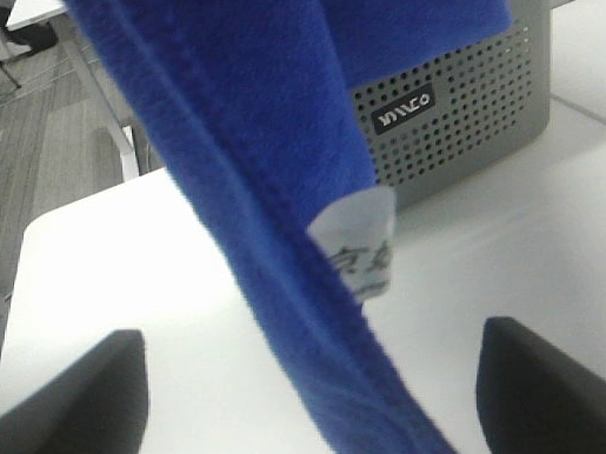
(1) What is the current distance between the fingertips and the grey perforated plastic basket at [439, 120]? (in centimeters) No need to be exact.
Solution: 41
